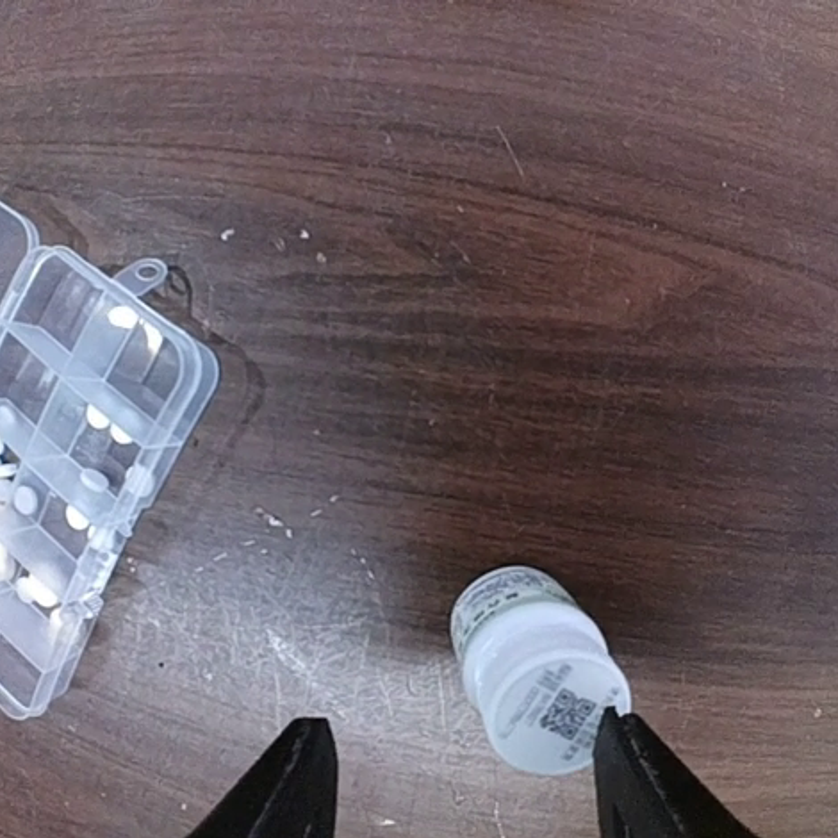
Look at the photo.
> Is the gripper's aim off from the small white bottle by more than 3 cm? True or false?
False.
> Is the small cap at 542,714 placed to the right of the hand? True or false?
True.
